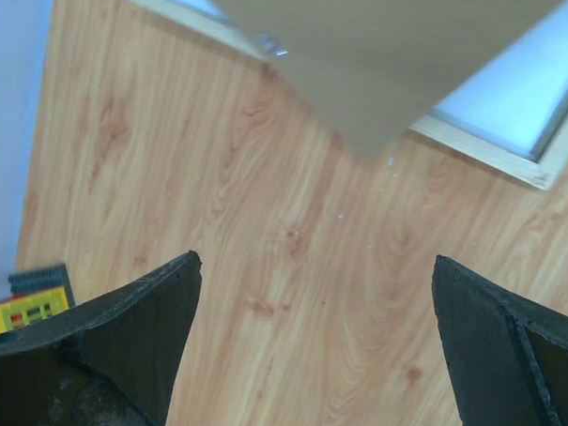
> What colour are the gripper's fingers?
Black or dark grey
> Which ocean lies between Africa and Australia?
The Indian Ocean lies between Africa and Australia.
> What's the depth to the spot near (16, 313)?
53.7 centimetres
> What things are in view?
Two dark gripper fingers, a wood-grain surface, a flat tan piece, a pale panel with a light frame, a yellow and dark object at the left, and a pale bluish strip along the left edge.
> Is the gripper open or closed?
Open
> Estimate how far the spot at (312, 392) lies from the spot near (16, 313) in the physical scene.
38.9 centimetres
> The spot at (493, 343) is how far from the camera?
9.3 centimetres
